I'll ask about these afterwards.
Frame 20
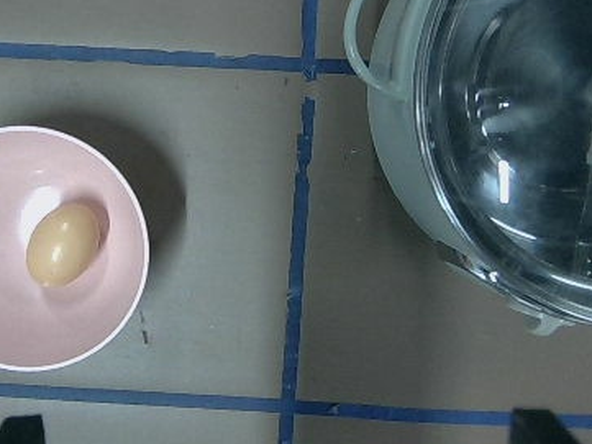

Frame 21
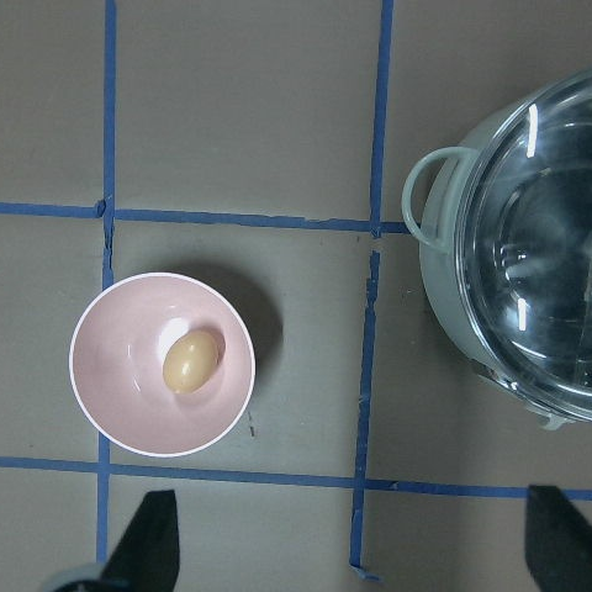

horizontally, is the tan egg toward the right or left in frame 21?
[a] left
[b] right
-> [a]
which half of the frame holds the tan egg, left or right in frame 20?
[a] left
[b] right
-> [a]
